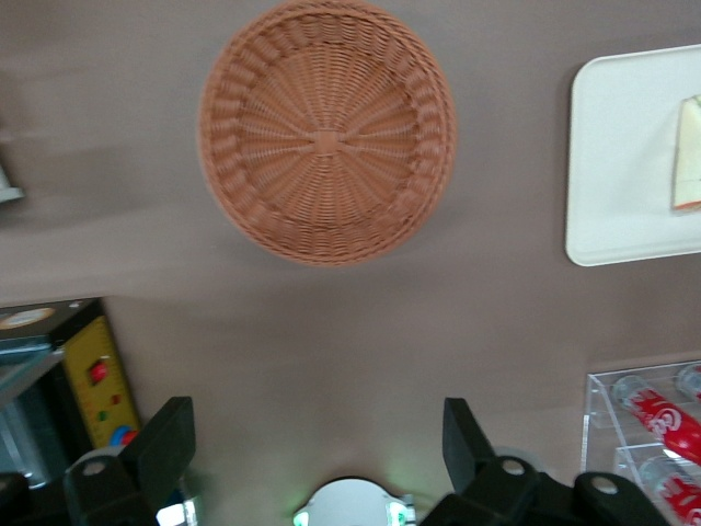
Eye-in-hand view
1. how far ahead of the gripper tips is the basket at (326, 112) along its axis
Around 0.388 m
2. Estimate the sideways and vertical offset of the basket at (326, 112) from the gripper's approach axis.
Left by 0.018 m; up by 0.181 m
